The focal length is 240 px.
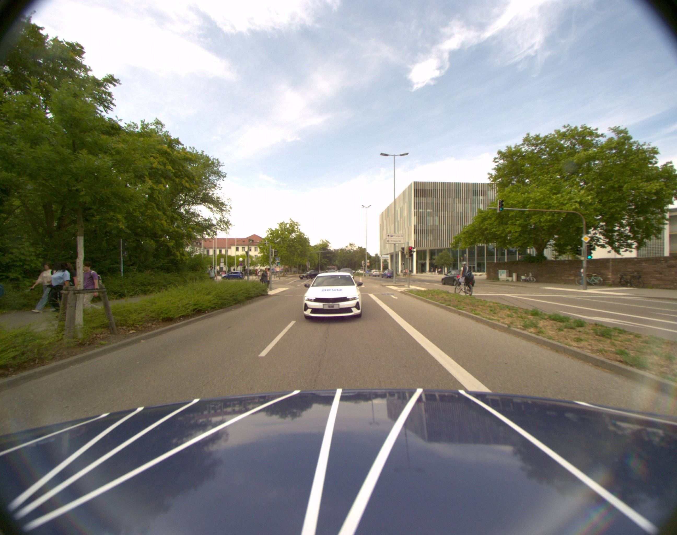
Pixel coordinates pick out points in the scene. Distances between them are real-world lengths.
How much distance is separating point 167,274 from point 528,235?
3065 cm

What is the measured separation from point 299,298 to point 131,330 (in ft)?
29.0

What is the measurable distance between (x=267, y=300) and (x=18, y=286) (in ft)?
29.6

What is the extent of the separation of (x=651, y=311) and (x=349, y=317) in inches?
466

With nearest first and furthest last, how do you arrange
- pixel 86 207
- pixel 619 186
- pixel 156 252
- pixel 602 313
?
1. pixel 86 207
2. pixel 602 313
3. pixel 156 252
4. pixel 619 186

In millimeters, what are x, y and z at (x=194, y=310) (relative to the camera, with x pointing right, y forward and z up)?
(-4740, 7742, -1324)

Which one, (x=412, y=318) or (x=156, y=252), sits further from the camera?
(x=156, y=252)

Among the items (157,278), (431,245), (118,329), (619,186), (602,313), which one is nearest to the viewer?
(118,329)

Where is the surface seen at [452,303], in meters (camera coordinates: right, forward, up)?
(4.80, 10.15, -1.41)

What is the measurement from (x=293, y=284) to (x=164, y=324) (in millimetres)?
20784

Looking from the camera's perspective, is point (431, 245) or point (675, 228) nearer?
point (675, 228)

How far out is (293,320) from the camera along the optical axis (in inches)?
310

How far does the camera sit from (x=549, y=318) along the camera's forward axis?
763 centimetres

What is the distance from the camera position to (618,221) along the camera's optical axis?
931 inches

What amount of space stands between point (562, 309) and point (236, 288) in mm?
13885

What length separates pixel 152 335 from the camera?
6.09 m

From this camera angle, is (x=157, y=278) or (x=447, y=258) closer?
(x=157, y=278)

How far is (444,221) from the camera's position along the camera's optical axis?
7252 cm

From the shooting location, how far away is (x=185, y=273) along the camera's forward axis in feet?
63.4

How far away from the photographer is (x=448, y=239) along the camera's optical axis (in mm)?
72311

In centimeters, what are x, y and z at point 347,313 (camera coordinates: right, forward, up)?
(21, 655, -119)

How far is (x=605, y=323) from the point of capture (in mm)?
6948

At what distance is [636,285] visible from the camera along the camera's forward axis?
56.6 ft
